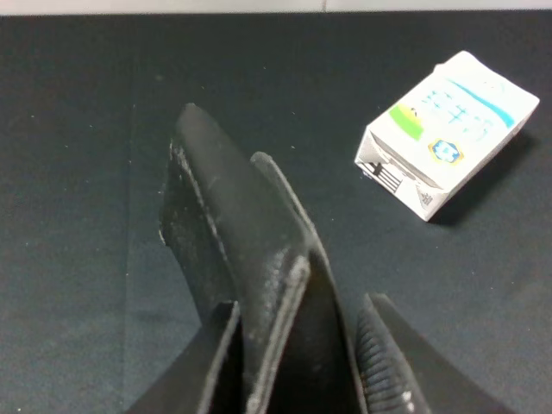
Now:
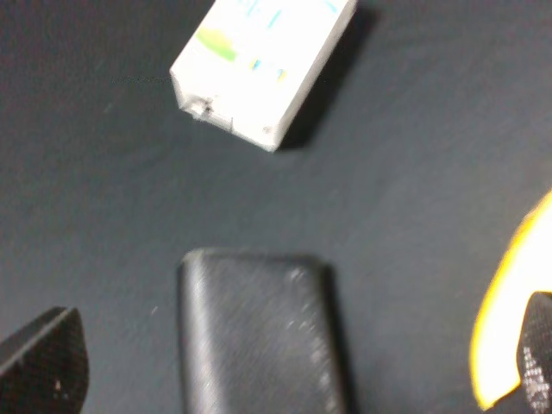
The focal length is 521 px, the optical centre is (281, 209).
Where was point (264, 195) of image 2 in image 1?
[408, 253]
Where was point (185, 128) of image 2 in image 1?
[353, 181]
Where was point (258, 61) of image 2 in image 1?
[439, 142]
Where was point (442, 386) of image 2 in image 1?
out of view
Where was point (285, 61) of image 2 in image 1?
[463, 148]
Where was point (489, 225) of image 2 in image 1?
out of view
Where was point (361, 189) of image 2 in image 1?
[497, 276]
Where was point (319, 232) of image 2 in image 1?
[452, 300]
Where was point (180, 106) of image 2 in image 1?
[357, 160]
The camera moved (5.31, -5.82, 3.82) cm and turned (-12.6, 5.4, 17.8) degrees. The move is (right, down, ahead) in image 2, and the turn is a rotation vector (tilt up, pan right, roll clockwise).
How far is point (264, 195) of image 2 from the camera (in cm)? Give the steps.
Same point in image 1: (408, 253)
Lens distortion: small
Corrected for the turn = (408, 253) rotated by (12.6, -5.4, -17.8) degrees = (348, 107)
Disparity in y = 107 - 195 = -88 px
Pixels from centre = 107 - 209 = -102 px
Depth = (focal length · move down - pixels from centre · move ahead) / disparity = (521 · (-5.82) - (-102) · 3.82) / (-88) = (-3032.22 - (-389.64)) / (-88) = -2642.58 / (-88) = 30.0 cm
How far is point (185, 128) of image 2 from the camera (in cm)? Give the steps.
Same point in image 1: (353, 181)
Lens distortion: small
Corrected for the turn = (353, 181) rotated by (12.6, -5.4, -17.8) degrees = (275, 51)
Disparity in x = 275 - 185 = 90 px
Pixels from centre = 275 - 281 = -6 px
Depth = (focal length · move right - pixels from centre · move ahead) / disparity = (521 · 5.31 - (-6) · 3.82) / 90 = (2766.51 - (-22.92)) / 90 = 2789.43 / 90 = 31.0 cm
